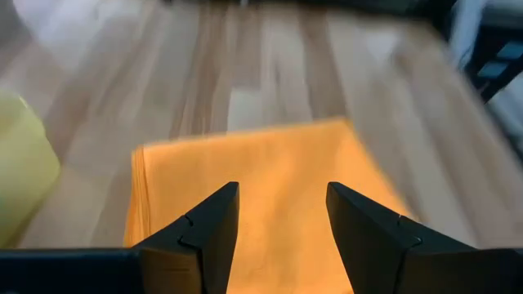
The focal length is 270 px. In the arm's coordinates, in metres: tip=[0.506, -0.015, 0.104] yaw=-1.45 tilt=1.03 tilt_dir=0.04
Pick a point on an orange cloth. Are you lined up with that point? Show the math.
Orange cloth: pixel (283, 162)
Going straight down, the gripper lands at: (257, 266)
Offset right in the picture ≈ 0.022 m
Offset up in the picture ≈ 0.090 m
Picture right, in the arm's axes = (cos(yaw), sin(yaw)) = (cos(-1.45), sin(-1.45)) = (0.121, -0.993)
Picture up, in the arm's axes = (-sin(yaw), cos(yaw)) = (0.993, 0.121)
Move = offset right · picture right + offset up · picture up = 0.022 · (0.121, -0.993) + 0.090 · (0.993, 0.121) = (0.092, -0.011) m
New position = tip + move = (0.506, -0.015) + (0.092, -0.011) = (0.598, -0.026) m
Length of the move = √(0.092² + (-0.011)²) = 0.093 m
Lined up (within 0.02 m)? 0.093 ≥ 0.02, so no
